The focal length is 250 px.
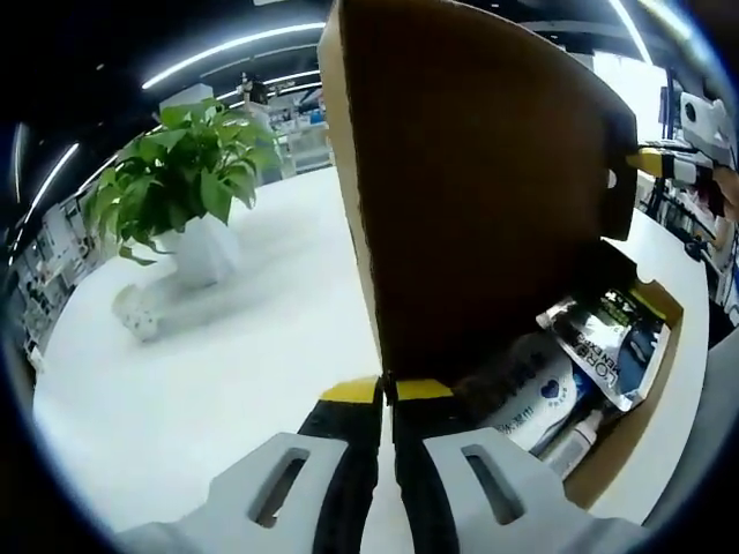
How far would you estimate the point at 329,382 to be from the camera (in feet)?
0.711

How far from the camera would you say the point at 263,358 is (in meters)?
0.241

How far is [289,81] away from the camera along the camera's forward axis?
14.215 ft

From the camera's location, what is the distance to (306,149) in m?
2.727

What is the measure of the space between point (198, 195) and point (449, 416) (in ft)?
1.184

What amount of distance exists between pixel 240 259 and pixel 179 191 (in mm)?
204

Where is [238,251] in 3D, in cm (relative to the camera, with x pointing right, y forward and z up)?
(-27.2, 41.4, 3.2)

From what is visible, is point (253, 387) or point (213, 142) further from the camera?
point (213, 142)

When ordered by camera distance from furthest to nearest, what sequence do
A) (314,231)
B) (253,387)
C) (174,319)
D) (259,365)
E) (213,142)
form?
(314,231) > (174,319) > (213,142) > (259,365) > (253,387)

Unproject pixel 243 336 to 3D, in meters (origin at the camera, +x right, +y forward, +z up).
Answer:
(-0.175, 0.269, -0.088)

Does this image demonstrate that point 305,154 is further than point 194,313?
Yes

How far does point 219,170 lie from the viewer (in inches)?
11.48

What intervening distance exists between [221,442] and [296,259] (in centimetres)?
30.3

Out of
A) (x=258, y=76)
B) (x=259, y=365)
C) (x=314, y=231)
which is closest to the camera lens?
(x=259, y=365)

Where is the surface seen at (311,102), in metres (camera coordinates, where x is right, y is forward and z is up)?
(-1.699, 4.871, 4.079)

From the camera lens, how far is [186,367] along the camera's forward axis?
22.6 cm

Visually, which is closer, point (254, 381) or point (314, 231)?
point (254, 381)

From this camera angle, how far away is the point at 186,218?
26.3cm

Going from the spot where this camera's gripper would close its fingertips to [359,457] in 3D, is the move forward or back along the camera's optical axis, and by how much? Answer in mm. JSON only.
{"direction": "back", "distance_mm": 67}

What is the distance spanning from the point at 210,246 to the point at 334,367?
0.938 feet

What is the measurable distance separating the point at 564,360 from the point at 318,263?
34.4 centimetres

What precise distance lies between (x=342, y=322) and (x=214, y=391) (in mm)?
179

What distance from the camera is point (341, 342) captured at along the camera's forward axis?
10.06 inches

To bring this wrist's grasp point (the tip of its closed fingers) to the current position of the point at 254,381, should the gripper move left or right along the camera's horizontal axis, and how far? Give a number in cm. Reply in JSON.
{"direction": "left", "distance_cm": 13.2}

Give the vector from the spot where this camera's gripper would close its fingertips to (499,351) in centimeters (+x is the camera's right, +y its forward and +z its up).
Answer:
(9.0, 3.2, -1.1)

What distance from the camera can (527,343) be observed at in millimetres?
156

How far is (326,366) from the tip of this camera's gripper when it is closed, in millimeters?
130
